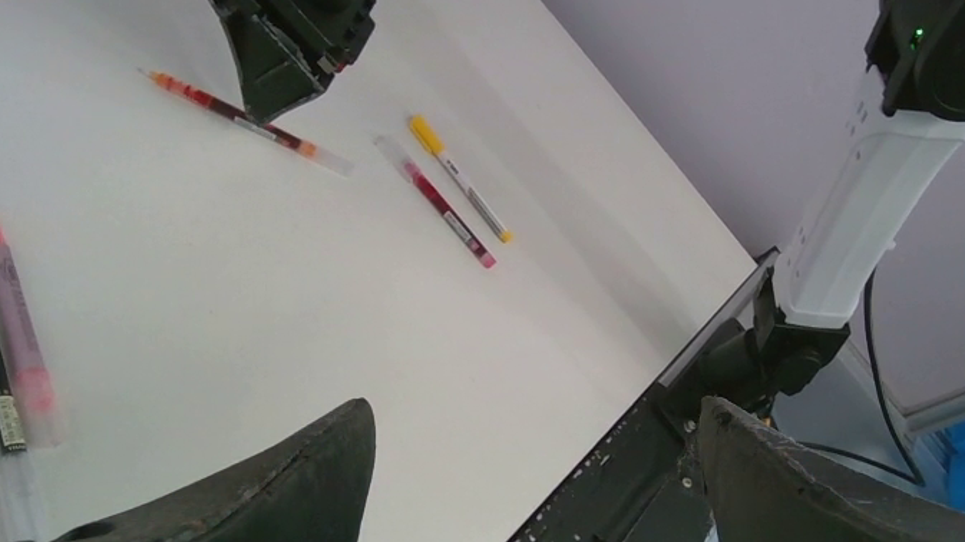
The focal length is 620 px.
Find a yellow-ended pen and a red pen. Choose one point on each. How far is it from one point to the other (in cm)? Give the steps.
Yellow-ended pen: pixel (419, 126), depth ~ 55.4 cm
Red pen: pixel (384, 142), depth ~ 53.0 cm
Offset across the image ~ 3.3 cm
Depth offset = 55.4 - 53.0 = 2.4 cm
Total distance = sqrt(offset across the image**2 + depth offset**2) = sqrt(3.3**2 + 2.4**2) = 4.1 cm
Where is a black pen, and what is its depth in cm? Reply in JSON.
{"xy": [0, 403], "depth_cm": 29.2}
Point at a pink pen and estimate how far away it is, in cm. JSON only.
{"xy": [30, 374], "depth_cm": 30.6}
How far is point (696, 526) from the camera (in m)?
0.511
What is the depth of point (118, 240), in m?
0.366
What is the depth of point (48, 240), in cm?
34.4
